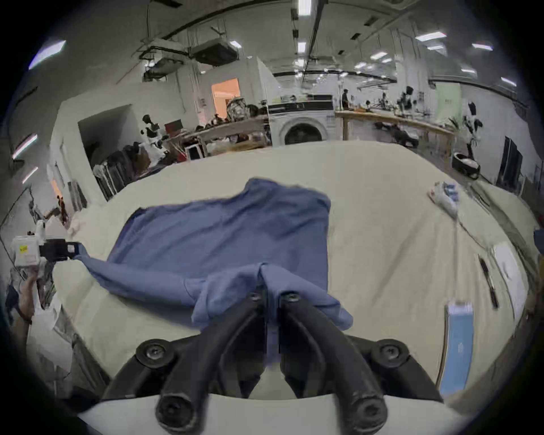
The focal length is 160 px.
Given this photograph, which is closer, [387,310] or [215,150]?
[387,310]

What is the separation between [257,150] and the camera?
0.924m

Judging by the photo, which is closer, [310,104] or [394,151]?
[394,151]

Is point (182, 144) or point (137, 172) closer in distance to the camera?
point (137, 172)

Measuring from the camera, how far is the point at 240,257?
29.4 centimetres

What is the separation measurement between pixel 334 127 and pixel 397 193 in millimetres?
1145

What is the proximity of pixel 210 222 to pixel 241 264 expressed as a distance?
162 millimetres

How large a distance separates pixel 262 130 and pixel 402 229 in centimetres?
166.0

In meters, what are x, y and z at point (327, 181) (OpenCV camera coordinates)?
(0.173, -0.113, 0.478)

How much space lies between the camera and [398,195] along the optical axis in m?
0.367

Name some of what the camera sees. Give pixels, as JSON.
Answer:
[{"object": "light blue box", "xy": [456, 345]}]

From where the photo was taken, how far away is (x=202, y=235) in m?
0.354

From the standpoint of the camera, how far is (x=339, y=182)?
46.3 centimetres

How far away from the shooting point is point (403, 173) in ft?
1.527

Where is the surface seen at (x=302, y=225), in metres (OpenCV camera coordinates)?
(0.060, 0.015, 0.317)

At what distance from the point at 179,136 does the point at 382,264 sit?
5328mm

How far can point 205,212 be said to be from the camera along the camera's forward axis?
16.67 inches

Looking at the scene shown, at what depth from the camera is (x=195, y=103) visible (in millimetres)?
4472
